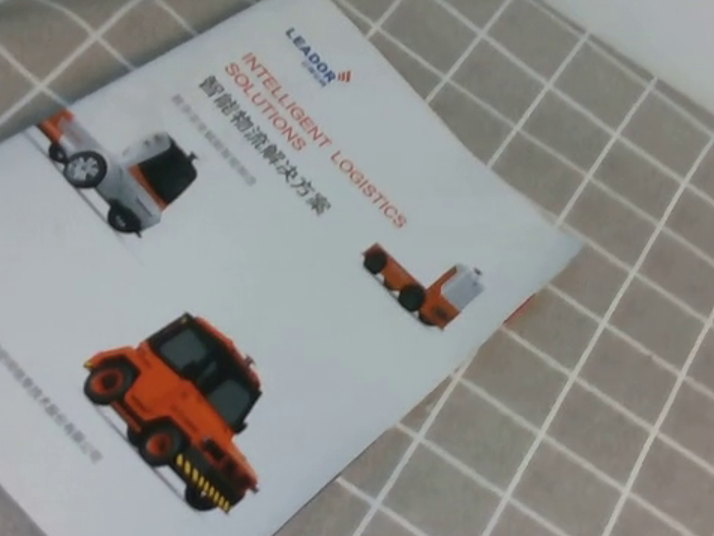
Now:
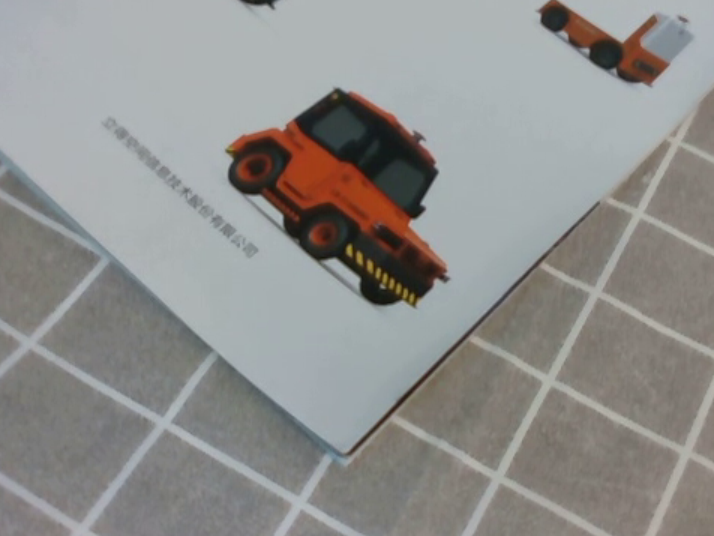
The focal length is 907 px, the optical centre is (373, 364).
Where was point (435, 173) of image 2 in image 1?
[259, 394]
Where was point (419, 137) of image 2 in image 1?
[250, 361]
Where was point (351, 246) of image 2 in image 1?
[182, 457]
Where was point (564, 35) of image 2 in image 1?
[381, 277]
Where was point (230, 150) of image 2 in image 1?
[87, 365]
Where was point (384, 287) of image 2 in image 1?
[205, 494]
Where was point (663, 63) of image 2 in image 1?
[456, 311]
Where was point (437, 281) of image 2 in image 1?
[248, 491]
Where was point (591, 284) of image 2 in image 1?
[373, 497]
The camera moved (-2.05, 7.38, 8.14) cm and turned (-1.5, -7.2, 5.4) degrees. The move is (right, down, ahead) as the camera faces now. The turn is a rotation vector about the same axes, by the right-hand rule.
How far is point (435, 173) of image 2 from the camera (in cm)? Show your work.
In image 1: (259, 394)
Lens distortion: small
Without the rotation = (259, 394) rotated by (1.5, 7.2, -5.4) degrees = (376, 375)
Parallax in y = 375 − 173 = 202 px
Pixels from centre = 375 − 364 = 11 px
Depth = (focal length × move down − pixels from centre × move ahead) / parallax = (907 × 7.38 − 11 × 8.14) / 202 = (6693.66 − 89.54) / 202 = 6604.12 / 202 = 32.7 cm
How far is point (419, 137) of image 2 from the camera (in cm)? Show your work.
In image 1: (250, 361)
Lens distortion: small
Without the rotation = (250, 361) rotated by (1.5, 7.2, -5.4) degrees = (364, 344)
Parallax in y = 344 − 137 = 207 px
Pixels from centre = 344 − 364 = -20 px
Depth = (focal length × move down − pixels from centre × move ahead) / parallax = (907 × 7.38 − (-20) × 8.14) / 207 = (6693.66 − (-162.8)) / 207 = 6856.46 / 207 = 33.1 cm
